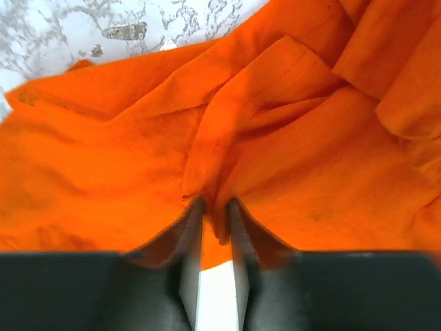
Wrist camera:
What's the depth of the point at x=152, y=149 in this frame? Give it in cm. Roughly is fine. It's 15 centimeters away.
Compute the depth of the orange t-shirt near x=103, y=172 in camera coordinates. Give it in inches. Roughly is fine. Maybe 6 inches.
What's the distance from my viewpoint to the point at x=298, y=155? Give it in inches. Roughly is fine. Around 5 inches.
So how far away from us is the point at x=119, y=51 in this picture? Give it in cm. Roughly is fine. That's 15 centimeters.
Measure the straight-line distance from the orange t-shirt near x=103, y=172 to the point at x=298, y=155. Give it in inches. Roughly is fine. I get 4 inches.
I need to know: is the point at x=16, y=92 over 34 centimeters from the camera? No.
